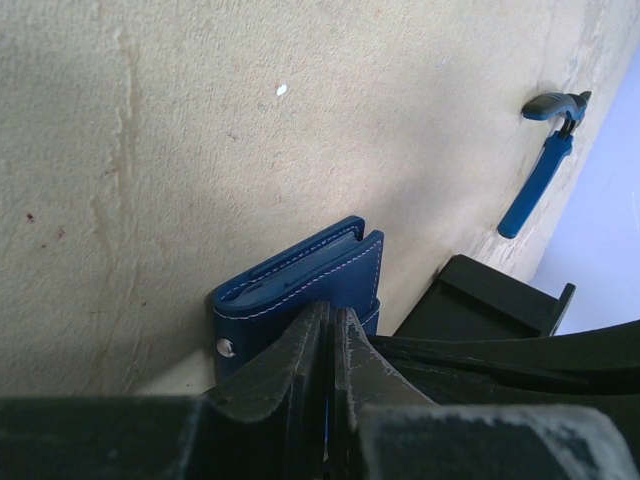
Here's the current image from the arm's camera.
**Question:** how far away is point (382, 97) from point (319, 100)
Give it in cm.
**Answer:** 3.5 centimeters

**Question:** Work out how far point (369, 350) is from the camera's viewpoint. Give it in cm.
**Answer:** 9.9 centimeters

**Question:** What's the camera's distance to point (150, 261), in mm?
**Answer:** 109 millimeters

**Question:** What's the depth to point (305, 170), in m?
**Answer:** 0.139 meters

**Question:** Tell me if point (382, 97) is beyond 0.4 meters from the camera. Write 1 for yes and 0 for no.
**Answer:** 0

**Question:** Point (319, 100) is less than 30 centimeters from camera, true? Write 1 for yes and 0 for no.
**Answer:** 1

